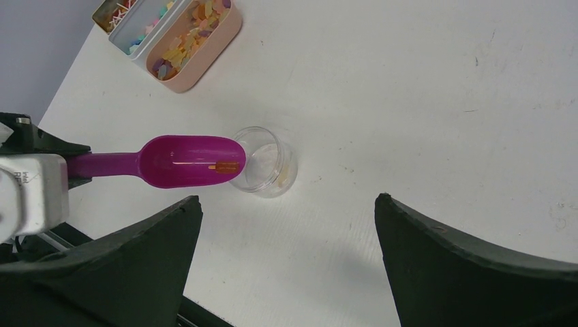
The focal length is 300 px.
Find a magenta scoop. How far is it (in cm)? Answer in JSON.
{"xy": [179, 161], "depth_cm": 32.0}
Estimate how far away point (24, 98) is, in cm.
66.4
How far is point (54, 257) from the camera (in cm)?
7.5
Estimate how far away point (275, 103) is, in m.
0.45
